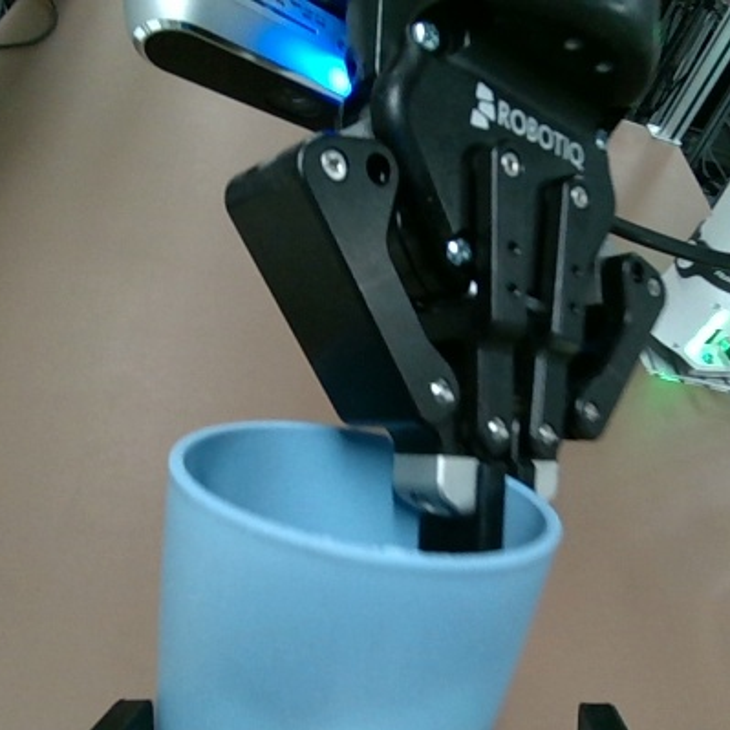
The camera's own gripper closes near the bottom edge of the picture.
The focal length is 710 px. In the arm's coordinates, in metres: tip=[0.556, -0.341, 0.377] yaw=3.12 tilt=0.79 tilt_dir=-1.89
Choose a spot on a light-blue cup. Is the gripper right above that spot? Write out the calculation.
Light-blue cup: at (339, 659)
Where the gripper would land: (370, 715)
Offset right in the picture ≈ -0.015 m
Offset up in the picture ≈ -0.003 m
Picture right, in the arm's axes = (cos(yaw), sin(yaw)) = (cos(3.12), sin(3.12)) = (-1.000, 0.022)
Picture up, in the arm's axes = (-sin(yaw), cos(yaw)) = (-0.022, -1.000)
Move = offset right · picture right + offset up · picture up = -0.015 · (-1.000, 0.022) + (-0.003) · (-0.022, -1.000) = (0.015, 0.003) m
Goal = tip + move = (0.556, -0.341) + (0.015, 0.003) = (0.571, -0.338) m
Length of the move = √(0.015² + 0.003²) = 0.015 m
Lined up (within 0.02 m)? 0.015 < 0.02, so yes
